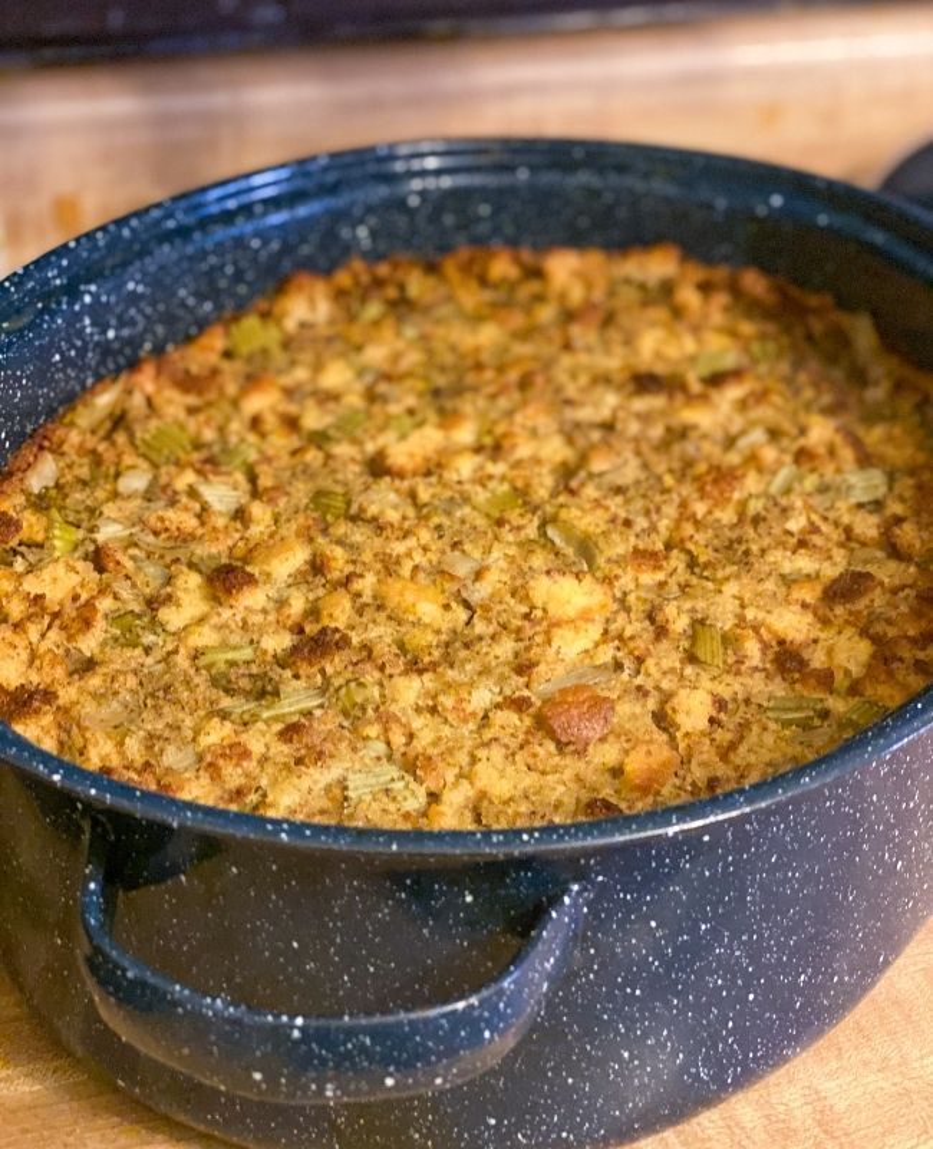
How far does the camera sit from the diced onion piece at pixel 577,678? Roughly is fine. 625 millimeters
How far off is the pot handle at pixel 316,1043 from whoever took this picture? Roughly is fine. 523 millimeters
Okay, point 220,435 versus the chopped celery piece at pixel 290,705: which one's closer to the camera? the chopped celery piece at pixel 290,705
